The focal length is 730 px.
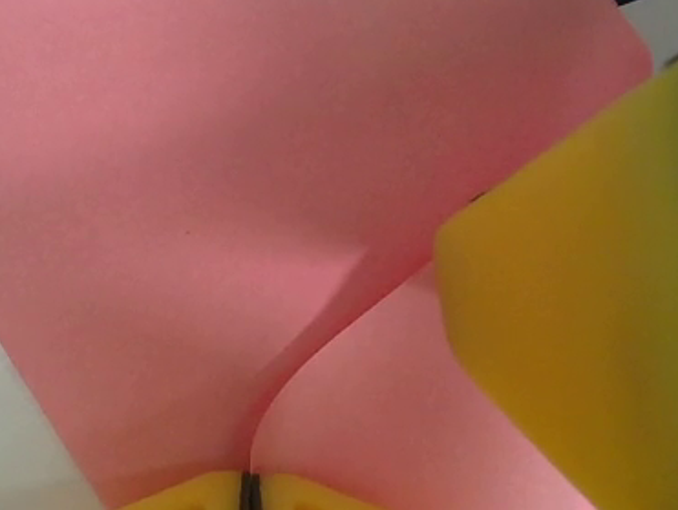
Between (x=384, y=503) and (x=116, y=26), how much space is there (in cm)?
7.2

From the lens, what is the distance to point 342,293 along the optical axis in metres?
0.10

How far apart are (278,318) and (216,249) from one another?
0.01 meters

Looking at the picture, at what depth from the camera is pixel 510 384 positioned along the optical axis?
6.7 cm

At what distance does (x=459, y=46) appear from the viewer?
10.1cm

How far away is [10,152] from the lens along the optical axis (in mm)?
86

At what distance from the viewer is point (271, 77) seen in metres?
0.09

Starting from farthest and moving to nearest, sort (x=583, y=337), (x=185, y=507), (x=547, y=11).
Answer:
(x=547, y=11) → (x=185, y=507) → (x=583, y=337)

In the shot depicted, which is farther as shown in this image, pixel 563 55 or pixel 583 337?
pixel 563 55

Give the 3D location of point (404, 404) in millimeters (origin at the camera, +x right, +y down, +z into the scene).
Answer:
(9, 20, 100)

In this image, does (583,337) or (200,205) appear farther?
(200,205)

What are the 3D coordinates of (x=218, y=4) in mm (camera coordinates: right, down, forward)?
(-16, -33, 92)

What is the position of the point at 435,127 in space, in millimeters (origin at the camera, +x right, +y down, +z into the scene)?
(13, -17, 101)

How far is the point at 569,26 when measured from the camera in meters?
0.11

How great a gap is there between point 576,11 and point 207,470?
81 millimetres

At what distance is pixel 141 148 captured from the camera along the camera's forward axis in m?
0.09

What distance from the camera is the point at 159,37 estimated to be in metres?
0.09

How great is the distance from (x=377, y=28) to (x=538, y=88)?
0.080 ft

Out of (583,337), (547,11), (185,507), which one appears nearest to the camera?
(583,337)

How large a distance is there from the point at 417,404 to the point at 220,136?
0.04 metres

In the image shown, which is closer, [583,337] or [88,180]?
[583,337]

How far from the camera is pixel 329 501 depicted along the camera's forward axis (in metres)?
0.08

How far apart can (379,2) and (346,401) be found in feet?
0.18
